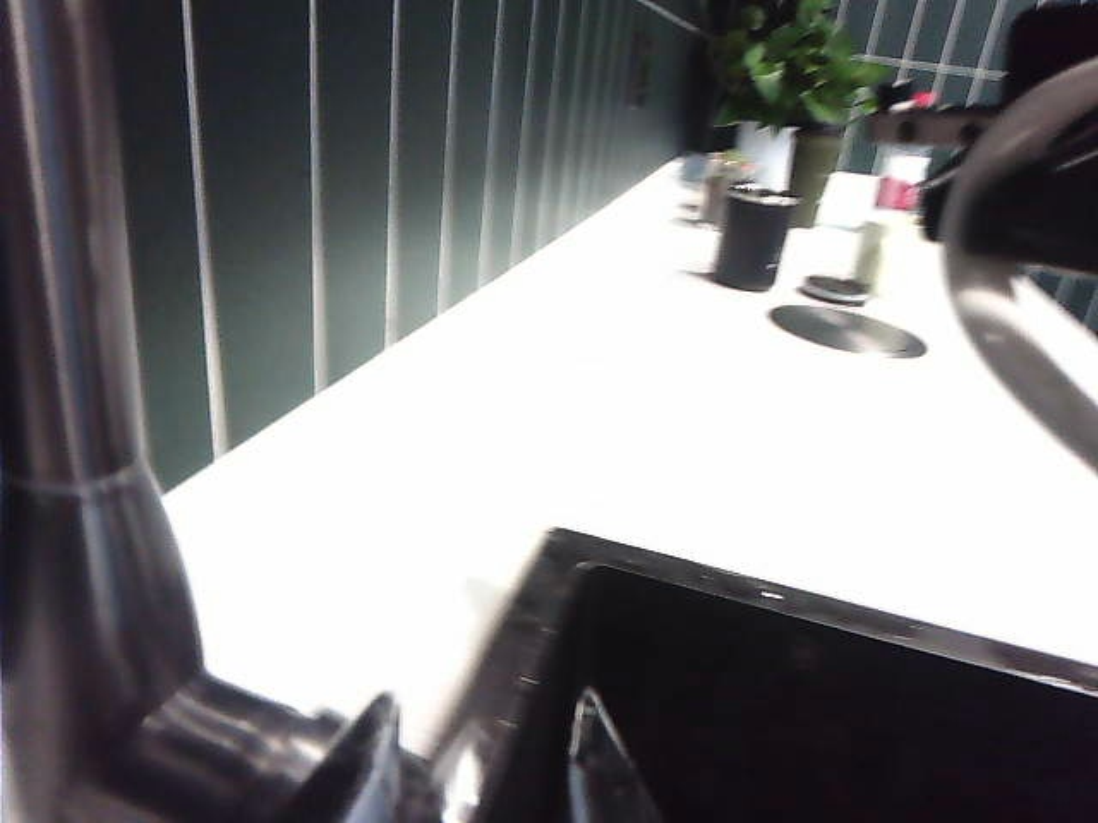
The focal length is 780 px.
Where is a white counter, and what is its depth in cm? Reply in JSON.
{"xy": [567, 395], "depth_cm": 57.6}
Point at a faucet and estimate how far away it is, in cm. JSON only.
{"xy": [71, 431], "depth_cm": 13.8}
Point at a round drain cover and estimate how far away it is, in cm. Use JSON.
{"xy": [844, 330], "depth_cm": 80.4}
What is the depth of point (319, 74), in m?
0.342
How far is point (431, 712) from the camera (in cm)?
29.2
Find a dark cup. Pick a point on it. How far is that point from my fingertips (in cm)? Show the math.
Where the fingertips would meet: pixel (487, 725), depth ≈ 9.5 cm
Dark cup: pixel (755, 239), depth ≈ 87.7 cm
Forward = object depth − fingertip depth = 87.7 − 9.5 = 78.2 cm
Right of the fingertips ≈ 22.5 cm
Down from the fingertips ≈ -23.4 cm
Total distance = √(forward² + right² + down²) = √(78.2² + 22.5² + (-23.4)²) = 84.7 cm
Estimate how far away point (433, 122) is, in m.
0.460
